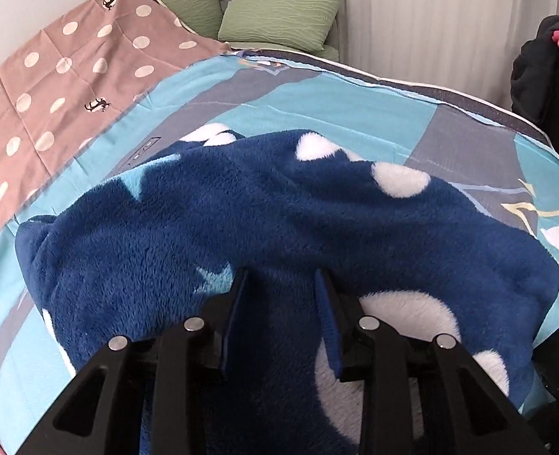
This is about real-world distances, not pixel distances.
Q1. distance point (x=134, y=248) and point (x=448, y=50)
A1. 113.3 centimetres

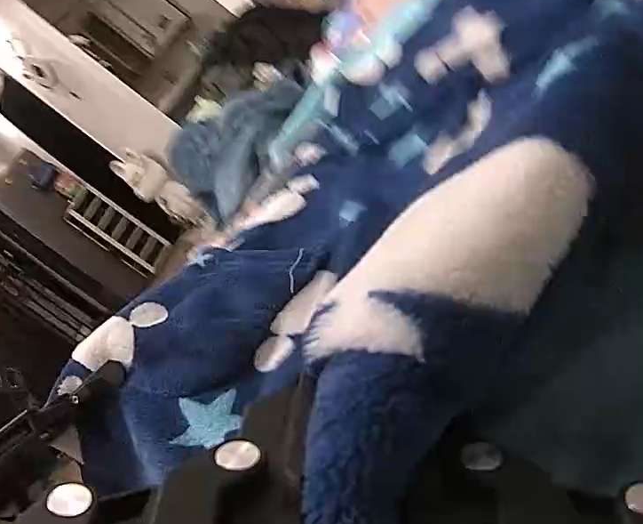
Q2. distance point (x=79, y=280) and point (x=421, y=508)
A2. 501.3 centimetres

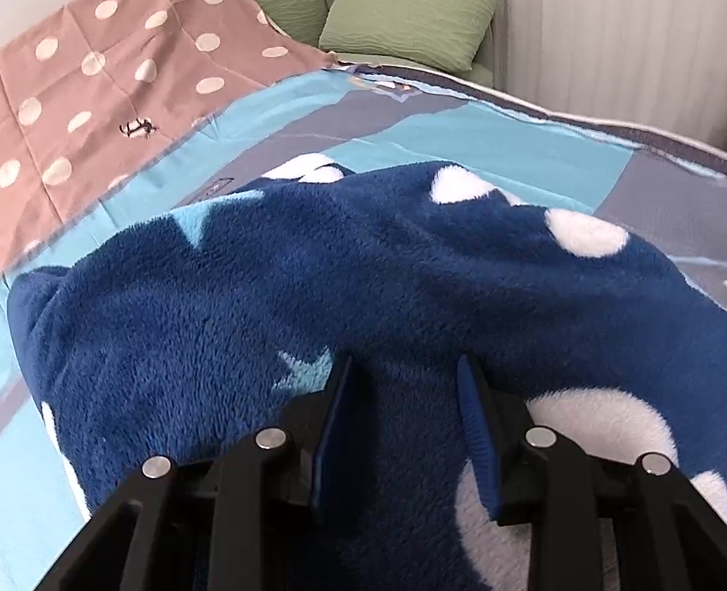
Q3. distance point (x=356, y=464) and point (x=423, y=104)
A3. 49.8 centimetres

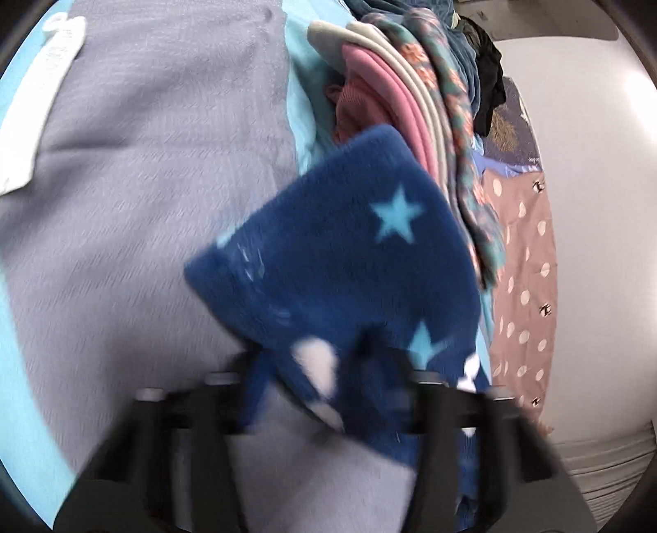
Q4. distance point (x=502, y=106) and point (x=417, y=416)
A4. 132.0 centimetres

